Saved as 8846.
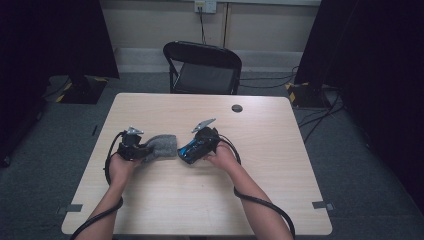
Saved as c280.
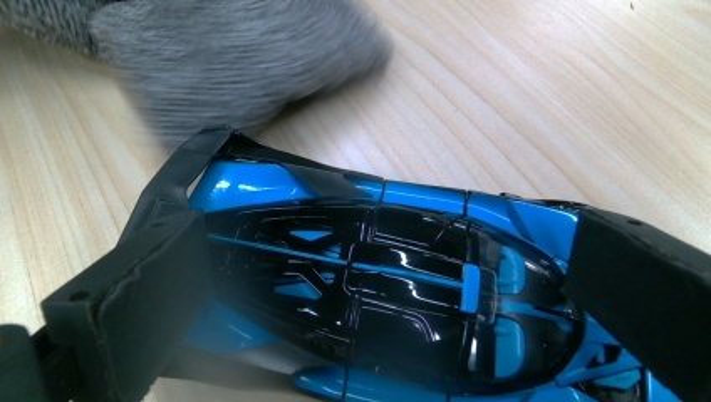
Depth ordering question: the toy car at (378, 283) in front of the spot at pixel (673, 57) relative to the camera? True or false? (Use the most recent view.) True.
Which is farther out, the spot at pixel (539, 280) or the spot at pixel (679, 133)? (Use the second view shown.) spot at pixel (679, 133)
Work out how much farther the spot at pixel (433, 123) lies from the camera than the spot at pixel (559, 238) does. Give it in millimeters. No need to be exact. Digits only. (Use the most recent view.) 47
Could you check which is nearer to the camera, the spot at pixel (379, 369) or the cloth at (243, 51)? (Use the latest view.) spot at pixel (379, 369)
